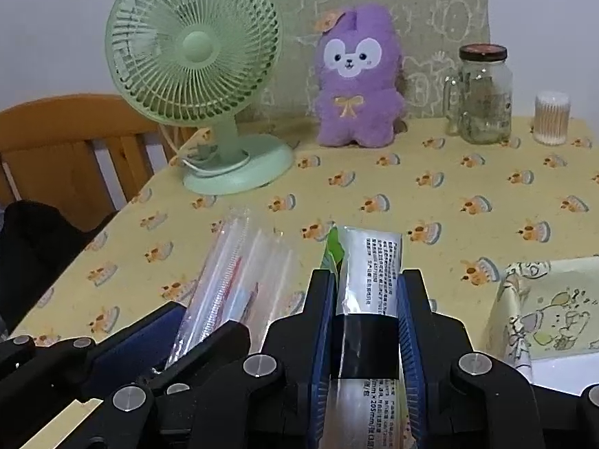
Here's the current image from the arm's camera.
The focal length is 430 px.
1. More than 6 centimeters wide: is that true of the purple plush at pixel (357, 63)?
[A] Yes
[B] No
A
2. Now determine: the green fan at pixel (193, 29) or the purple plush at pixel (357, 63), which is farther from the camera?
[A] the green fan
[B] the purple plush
B
